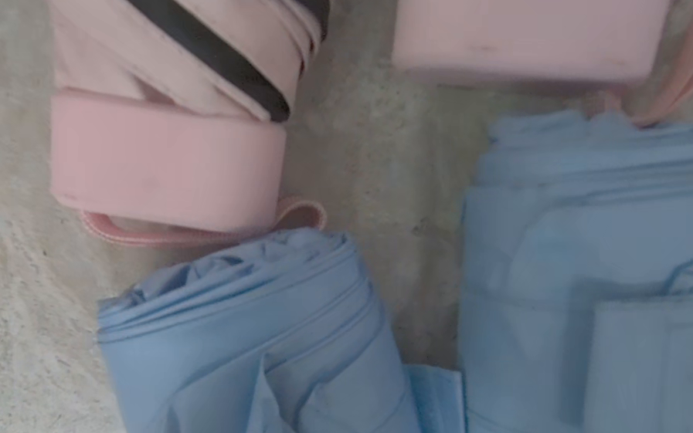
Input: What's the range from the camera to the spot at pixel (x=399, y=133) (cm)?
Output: 14.2 cm
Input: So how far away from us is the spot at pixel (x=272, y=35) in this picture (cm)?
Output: 11.3 cm
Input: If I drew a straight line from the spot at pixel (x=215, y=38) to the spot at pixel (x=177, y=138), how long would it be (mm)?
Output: 20 mm
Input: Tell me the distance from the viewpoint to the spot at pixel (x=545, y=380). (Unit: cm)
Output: 11.0 cm
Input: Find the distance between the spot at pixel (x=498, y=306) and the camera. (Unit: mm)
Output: 114 mm
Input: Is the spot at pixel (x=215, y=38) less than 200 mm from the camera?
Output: yes
